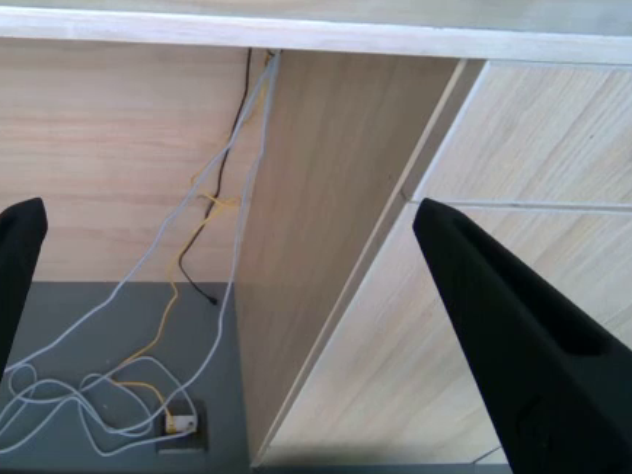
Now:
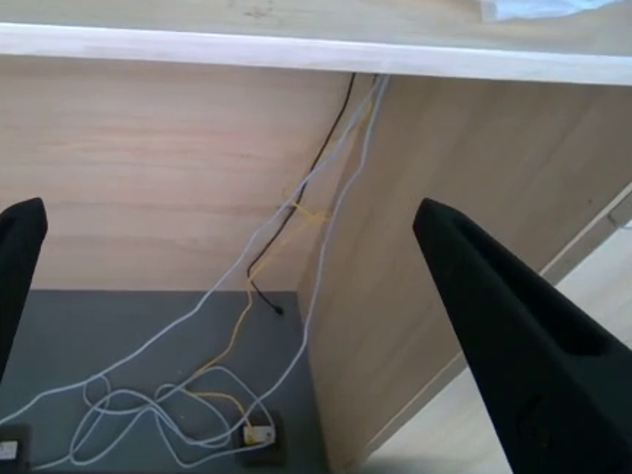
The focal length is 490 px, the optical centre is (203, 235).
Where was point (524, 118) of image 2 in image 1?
[358, 96]
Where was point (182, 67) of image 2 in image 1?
[77, 54]
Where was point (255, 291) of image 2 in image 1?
[187, 282]
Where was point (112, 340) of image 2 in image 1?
[43, 330]
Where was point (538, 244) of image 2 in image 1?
[362, 226]
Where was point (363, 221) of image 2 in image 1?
[268, 209]
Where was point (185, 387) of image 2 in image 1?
[111, 376]
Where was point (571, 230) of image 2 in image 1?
[380, 207]
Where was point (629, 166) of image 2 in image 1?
[412, 139]
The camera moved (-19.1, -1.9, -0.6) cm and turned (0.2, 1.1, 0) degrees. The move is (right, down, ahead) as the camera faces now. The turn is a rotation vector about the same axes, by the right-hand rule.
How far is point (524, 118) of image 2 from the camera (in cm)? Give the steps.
In image 1: (358, 96)
Lens distortion: small
Without the rotation = (358, 96) rotated by (-0.2, -1.1, 0) degrees = (348, 99)
Shift in x = 348 - 524 = -176 px
Pixels from centre = 348 - 203 = 145 px
Depth = (focal length * move right - pixels from centre * move ahead) / shift = (490 * (-19.1) - 145 * (-0.6)) / (-176) = (-9359 - (-87)) / (-176) = -9272 / (-176) = 52.7 cm
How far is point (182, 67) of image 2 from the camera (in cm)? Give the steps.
In image 1: (77, 54)
Lens distortion: small
Without the rotation = (77, 54) rotated by (-0.2, -1.1, 0) degrees = (67, 55)
Shift in x = 67 - 182 = -115 px
Pixels from centre = 67 - 203 = -136 px
Depth = (focal length * move right - pixels from centre * move ahead) / shift = (490 * (-19.1) - (-136) * (-0.6)) / (-115) = (-9359 - 81.6) / (-115) = -9440.6 / (-115) = 82.1 cm
